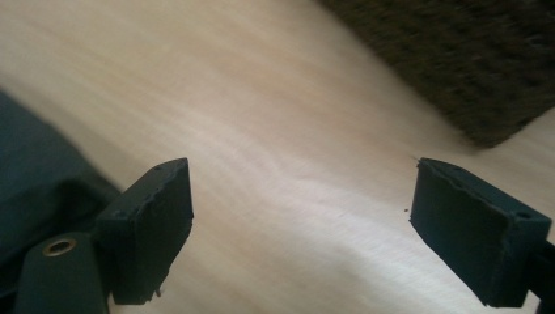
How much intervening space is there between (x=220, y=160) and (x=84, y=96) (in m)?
0.138

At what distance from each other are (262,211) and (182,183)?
96 millimetres

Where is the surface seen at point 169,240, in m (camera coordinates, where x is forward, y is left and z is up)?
(0.079, 0.030, -0.023)

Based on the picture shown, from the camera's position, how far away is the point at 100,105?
8.98 inches

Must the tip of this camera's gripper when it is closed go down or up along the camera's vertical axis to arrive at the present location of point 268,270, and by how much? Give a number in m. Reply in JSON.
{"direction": "down", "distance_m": 0.058}

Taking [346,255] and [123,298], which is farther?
[346,255]

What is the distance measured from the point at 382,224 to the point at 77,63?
0.284m

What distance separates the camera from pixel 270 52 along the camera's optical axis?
23.5 centimetres

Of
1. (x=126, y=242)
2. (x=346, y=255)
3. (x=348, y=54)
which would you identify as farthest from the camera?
(x=348, y=54)

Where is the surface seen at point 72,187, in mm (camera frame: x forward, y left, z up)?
(187, 136, -21)

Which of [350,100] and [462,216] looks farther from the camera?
[350,100]

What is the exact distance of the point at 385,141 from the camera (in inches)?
7.49

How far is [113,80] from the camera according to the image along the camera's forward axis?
0.239 m

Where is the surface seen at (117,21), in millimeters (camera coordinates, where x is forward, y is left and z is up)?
(273, 154, 131)

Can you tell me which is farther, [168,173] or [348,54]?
[348,54]

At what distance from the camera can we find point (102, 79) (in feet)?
0.792

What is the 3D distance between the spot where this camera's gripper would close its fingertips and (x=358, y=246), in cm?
7.8

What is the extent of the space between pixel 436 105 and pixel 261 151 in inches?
4.91

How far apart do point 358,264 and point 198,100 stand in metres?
0.161

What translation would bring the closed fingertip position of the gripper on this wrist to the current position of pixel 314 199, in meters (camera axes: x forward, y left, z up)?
(0.065, -0.015, -0.020)

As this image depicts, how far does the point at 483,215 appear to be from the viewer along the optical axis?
0.220 feet

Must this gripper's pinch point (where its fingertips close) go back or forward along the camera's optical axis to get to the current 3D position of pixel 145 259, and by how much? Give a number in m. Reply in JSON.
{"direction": "back", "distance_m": 0.045}

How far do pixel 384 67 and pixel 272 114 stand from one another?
0.307ft

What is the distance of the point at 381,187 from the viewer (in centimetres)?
17.7

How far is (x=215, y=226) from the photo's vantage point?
0.577 feet

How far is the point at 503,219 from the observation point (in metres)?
0.062

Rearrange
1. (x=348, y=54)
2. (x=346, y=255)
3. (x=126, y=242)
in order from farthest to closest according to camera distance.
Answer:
(x=348, y=54), (x=346, y=255), (x=126, y=242)
